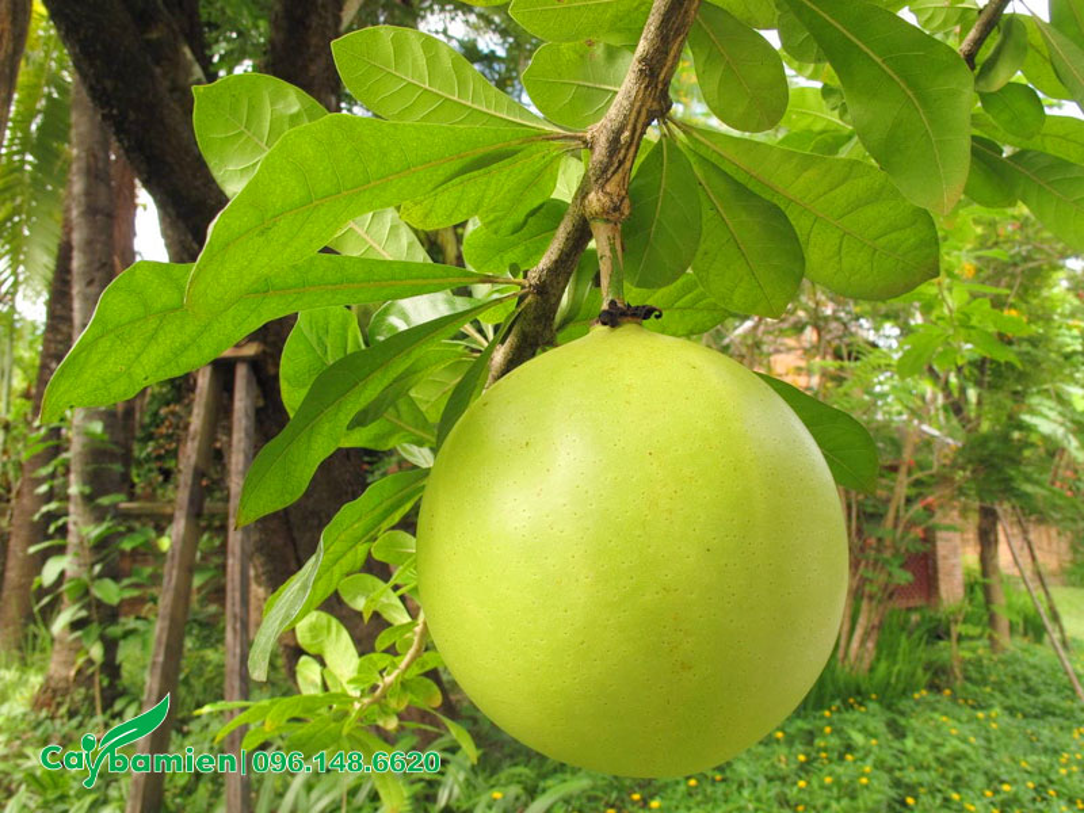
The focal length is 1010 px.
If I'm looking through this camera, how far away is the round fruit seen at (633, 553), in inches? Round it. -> Somewhere near 14 inches.
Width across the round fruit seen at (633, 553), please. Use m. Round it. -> Approximately 0.16 metres.
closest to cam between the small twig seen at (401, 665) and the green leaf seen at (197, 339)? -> The green leaf is closer.
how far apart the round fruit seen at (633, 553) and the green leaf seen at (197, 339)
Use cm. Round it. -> I get 19 centimetres.
